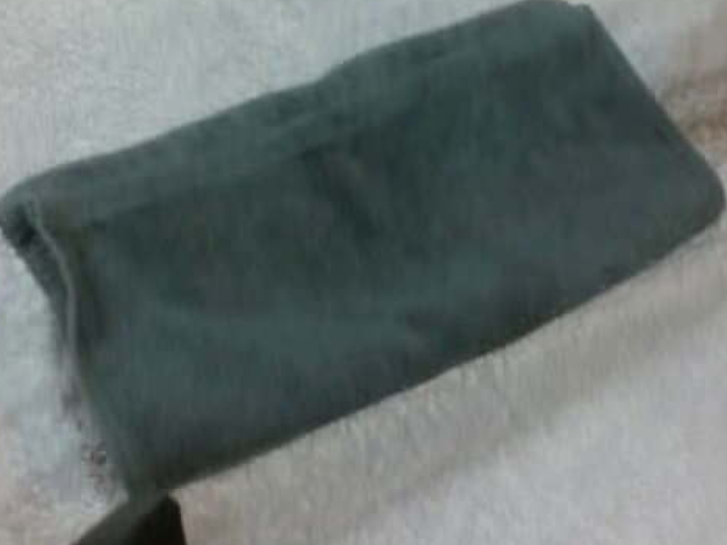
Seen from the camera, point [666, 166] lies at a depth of 46.5 cm.
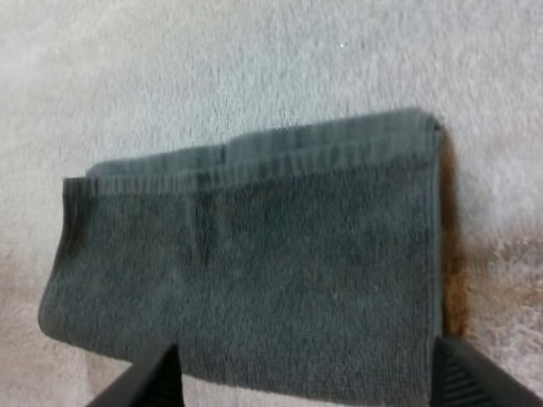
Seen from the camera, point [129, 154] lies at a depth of 38.8 cm.
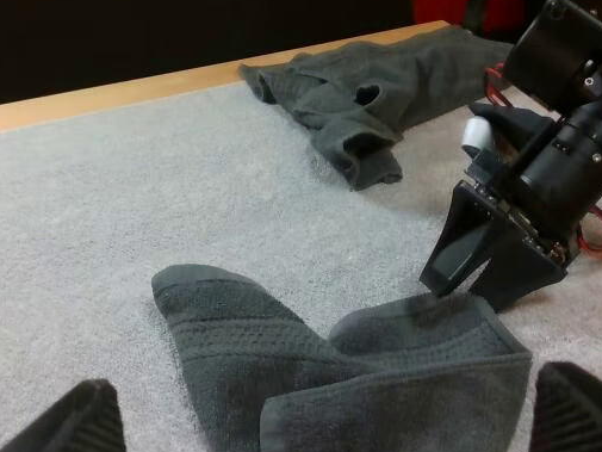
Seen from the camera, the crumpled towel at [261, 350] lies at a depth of 45.2 cm.
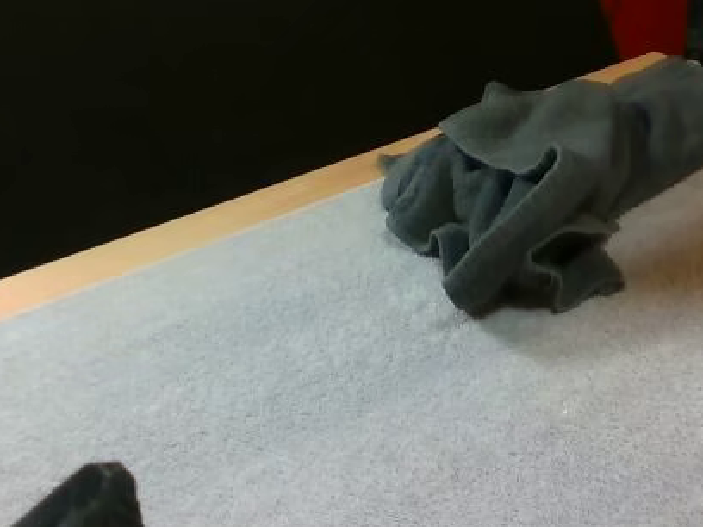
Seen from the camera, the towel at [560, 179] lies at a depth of 64.1 cm.
